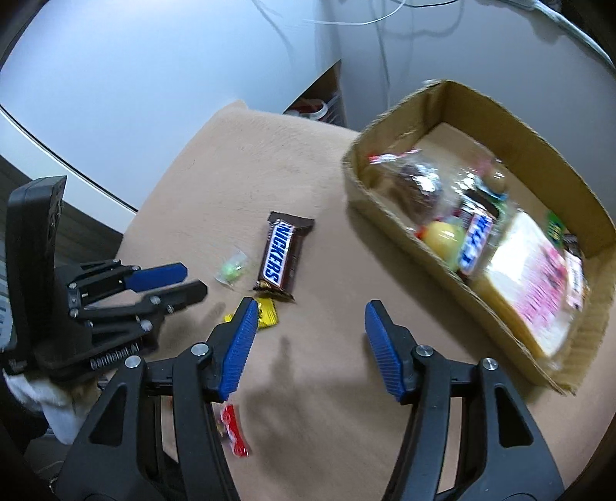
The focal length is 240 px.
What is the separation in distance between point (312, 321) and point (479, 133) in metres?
0.249

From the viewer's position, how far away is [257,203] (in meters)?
0.234

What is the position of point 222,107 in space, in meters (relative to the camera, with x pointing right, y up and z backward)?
(-0.148, 0.231, -0.336)

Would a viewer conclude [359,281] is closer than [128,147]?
Yes

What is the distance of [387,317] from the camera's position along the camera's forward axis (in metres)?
0.099

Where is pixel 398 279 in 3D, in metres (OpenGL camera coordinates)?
(0.070, -0.029, -0.178)

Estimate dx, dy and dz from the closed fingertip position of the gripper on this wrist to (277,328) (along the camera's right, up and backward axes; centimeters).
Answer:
(-2.8, -3.4, -5.7)

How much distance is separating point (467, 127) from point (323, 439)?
0.326m

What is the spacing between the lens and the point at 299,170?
0.237m

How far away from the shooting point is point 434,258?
117mm

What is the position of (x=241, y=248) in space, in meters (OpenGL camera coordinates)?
(-0.065, -0.005, -0.220)

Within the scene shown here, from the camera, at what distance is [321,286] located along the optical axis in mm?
191

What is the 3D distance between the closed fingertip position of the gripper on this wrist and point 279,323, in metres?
0.070

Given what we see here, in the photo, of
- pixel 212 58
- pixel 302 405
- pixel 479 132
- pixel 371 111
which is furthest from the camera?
pixel 371 111

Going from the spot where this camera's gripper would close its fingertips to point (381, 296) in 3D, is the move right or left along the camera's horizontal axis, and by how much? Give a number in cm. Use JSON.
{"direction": "right", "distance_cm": 5.5}

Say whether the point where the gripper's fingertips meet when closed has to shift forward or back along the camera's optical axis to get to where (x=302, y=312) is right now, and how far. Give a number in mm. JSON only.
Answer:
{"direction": "forward", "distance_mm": 57}

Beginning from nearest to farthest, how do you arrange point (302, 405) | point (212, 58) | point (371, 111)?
point (302, 405)
point (212, 58)
point (371, 111)

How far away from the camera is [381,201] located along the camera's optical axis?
0.647ft

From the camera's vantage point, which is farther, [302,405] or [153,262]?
[153,262]

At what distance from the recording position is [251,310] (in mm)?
107

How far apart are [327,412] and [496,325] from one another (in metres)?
0.138

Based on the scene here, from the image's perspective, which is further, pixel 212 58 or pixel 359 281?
pixel 212 58

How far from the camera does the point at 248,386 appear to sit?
0.564 feet

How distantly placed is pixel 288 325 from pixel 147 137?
313mm

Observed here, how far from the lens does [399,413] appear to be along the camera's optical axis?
13.9 centimetres

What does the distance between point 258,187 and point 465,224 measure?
199 mm

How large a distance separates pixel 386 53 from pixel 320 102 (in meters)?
0.256
